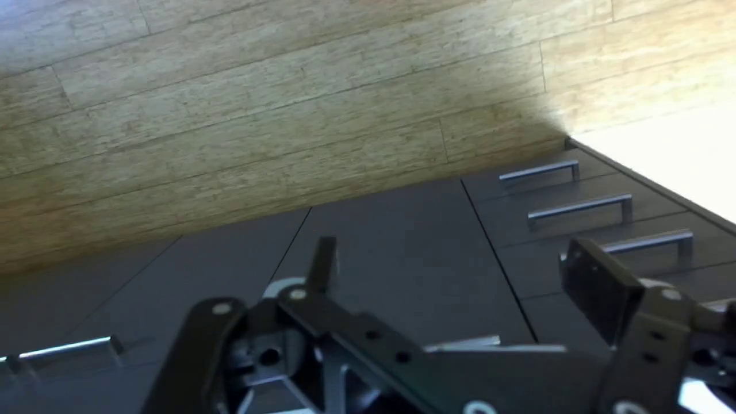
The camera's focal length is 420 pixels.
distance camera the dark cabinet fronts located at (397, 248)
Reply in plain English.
I'd say 31.4 inches.
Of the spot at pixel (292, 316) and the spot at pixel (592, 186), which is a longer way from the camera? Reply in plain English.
The spot at pixel (592, 186) is the farther one.
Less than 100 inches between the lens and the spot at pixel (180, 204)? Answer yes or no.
yes
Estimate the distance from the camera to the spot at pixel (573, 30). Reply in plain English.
Maybe 42.1 inches.
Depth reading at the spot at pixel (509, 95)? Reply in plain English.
Looks like 44.7 inches.
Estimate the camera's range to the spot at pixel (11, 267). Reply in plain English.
The spot at pixel (11, 267) sits about 55.6 inches away.
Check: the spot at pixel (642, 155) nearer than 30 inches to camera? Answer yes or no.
no
